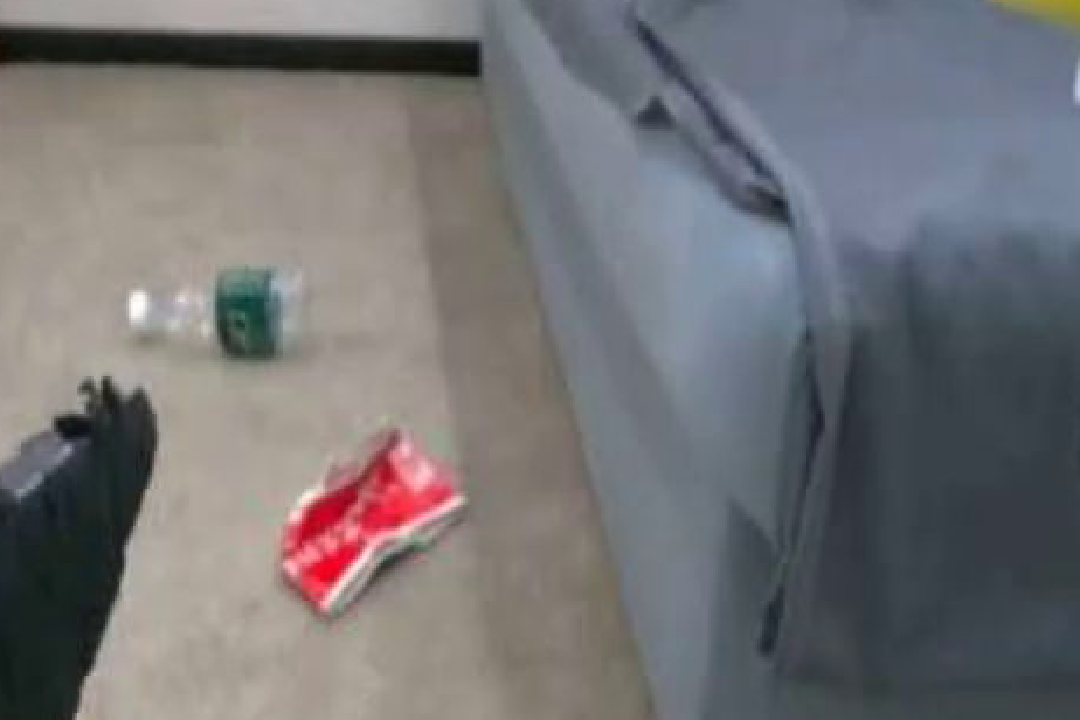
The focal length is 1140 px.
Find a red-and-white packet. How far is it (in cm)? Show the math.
Location: (382, 506)
Edges: (285, 577), (434, 464)
Size in the image = √((434 − 285)² + (577 − 464)²) = 187 px
True size ≈ 15.5 cm
Depth = focal length × true size / size in the image = 1140 × 15.5 / 187 = 94.5 cm
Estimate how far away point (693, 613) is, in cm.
68.8
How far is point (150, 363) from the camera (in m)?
1.141
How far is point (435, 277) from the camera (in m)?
1.352
